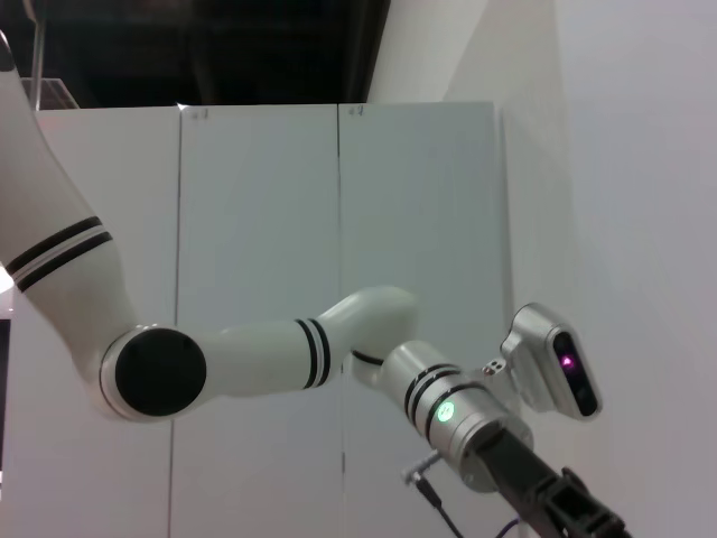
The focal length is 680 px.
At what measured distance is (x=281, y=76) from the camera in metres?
5.253

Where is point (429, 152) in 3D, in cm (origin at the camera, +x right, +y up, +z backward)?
(14.7, 27.6, -156.8)

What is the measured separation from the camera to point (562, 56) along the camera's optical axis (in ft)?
3.802

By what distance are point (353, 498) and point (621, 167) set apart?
2.770 ft

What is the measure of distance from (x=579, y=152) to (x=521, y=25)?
16.84 inches

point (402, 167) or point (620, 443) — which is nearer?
point (620, 443)

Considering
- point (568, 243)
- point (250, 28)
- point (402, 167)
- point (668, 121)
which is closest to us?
point (668, 121)

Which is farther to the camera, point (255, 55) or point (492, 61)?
point (255, 55)

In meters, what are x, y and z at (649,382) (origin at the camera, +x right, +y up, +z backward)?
(0.356, -0.139, -0.861)

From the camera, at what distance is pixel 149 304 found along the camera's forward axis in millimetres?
1479

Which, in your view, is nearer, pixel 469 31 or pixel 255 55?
pixel 469 31

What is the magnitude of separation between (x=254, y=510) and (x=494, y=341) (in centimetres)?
60.9

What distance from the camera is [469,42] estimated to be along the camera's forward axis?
5.959ft

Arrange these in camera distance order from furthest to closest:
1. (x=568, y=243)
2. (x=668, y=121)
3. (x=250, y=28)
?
(x=250, y=28), (x=568, y=243), (x=668, y=121)

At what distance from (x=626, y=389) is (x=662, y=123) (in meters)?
0.351

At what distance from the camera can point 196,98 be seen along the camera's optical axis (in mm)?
5355

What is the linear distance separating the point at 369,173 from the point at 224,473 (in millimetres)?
725

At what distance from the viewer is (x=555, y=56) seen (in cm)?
119.5

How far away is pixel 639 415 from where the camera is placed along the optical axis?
0.890 meters

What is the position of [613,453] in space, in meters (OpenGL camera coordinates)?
(0.350, -0.257, -0.969)

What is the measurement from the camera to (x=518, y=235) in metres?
1.405

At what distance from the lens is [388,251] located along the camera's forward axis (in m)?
1.517

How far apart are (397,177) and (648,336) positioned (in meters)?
0.806
